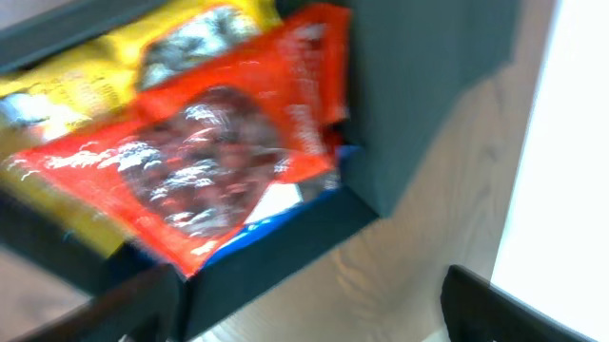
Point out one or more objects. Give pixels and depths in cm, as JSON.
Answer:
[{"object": "orange packet", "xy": [219, 162], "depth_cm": 14.8}]

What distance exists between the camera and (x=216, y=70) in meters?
0.13

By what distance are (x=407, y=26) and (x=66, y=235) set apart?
22.3 centimetres

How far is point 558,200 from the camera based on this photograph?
50.1 cm

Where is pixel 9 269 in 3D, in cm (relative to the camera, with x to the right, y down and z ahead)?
(-20.8, 6.8, 21.4)

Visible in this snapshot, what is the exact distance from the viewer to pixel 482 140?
0.41m

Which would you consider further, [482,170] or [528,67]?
[482,170]

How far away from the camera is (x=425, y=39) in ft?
0.68

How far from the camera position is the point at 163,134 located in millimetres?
130

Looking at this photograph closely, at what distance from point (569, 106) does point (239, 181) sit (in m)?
0.46

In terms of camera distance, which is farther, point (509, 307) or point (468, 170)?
point (468, 170)

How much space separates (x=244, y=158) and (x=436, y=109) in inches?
7.41

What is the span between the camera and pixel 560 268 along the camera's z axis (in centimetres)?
57.9

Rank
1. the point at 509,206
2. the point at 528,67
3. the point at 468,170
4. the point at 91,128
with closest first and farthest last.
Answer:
the point at 91,128 → the point at 528,67 → the point at 468,170 → the point at 509,206

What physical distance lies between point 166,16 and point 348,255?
0.34 meters

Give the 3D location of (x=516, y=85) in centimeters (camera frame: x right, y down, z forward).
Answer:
(26.0, -10.7, 38.0)

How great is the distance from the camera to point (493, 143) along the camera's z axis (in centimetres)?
42.8

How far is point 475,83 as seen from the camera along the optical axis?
0.34 meters
